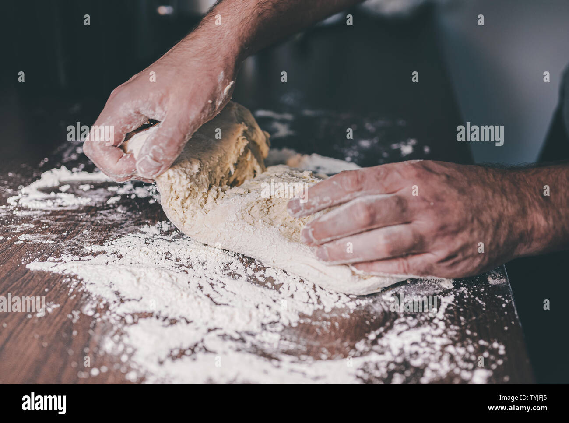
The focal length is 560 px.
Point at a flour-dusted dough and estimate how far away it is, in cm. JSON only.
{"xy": [240, 202], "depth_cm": 41.4}
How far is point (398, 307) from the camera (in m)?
0.364
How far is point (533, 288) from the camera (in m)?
0.492
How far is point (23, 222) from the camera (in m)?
0.437
